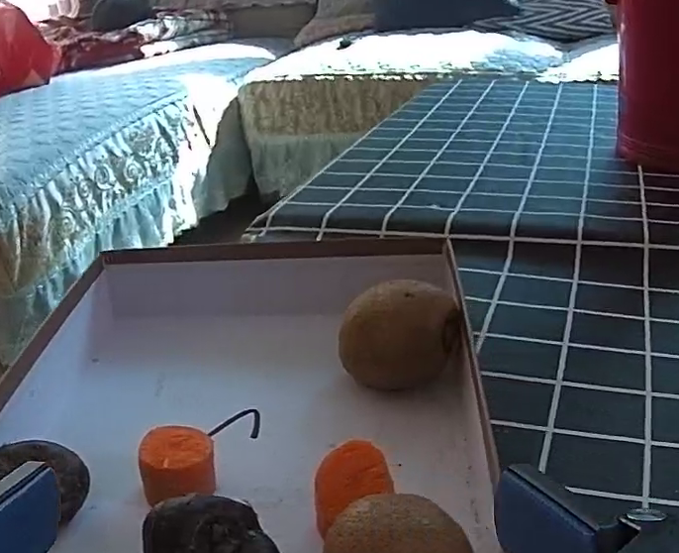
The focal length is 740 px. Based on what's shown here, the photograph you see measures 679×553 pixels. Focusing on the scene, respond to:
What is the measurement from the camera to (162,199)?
1476mm

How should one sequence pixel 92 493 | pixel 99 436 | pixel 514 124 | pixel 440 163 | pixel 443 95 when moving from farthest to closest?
1. pixel 443 95
2. pixel 514 124
3. pixel 440 163
4. pixel 99 436
5. pixel 92 493

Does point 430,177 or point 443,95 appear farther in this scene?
point 443,95

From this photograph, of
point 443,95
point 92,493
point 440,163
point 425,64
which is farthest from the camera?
point 425,64

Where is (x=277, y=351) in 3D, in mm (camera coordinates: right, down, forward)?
(-32, 39, 386)

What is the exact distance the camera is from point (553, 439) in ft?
1.027

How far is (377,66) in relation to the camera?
1556 millimetres

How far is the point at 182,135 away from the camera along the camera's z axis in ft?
4.985

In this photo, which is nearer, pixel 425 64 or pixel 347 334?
pixel 347 334

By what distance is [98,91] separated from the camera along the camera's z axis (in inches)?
57.69

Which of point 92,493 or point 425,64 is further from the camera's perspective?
point 425,64

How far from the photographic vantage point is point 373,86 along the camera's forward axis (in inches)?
60.14

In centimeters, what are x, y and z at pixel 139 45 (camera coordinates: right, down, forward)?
(-51.2, -60.3, 180.4)

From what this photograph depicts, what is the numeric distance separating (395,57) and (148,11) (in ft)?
2.743

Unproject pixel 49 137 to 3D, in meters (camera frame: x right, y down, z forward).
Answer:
(-0.525, -0.258, 1.262)

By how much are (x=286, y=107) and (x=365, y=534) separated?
147.6 cm

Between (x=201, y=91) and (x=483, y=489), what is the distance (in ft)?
4.749

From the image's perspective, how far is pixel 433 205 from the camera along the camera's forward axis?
53.8 cm

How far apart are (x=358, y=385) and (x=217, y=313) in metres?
0.107

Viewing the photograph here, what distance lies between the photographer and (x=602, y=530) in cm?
10.1

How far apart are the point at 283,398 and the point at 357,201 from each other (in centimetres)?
24.7

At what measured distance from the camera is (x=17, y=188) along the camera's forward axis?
113.0 centimetres

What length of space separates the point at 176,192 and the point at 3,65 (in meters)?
0.558
